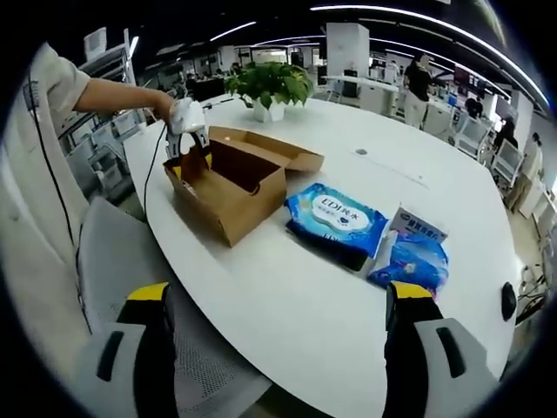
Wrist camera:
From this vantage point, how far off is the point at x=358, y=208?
317 mm
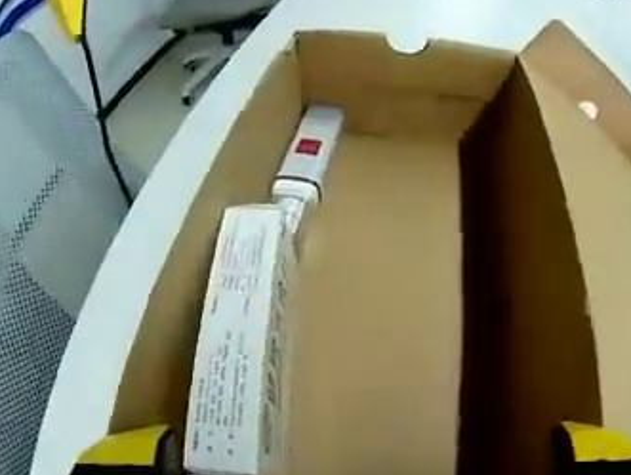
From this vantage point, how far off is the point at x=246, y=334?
148 mm
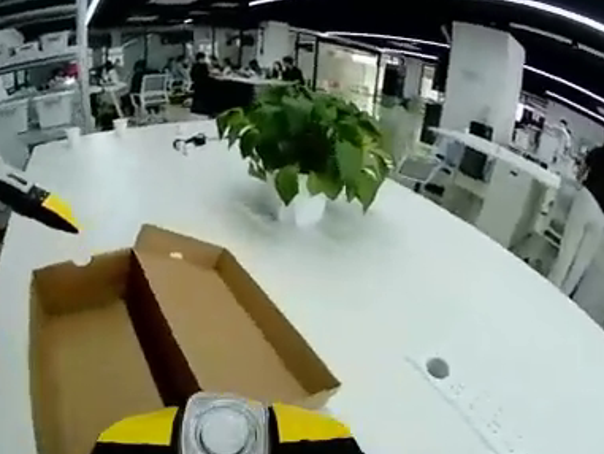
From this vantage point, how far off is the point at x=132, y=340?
382 mm
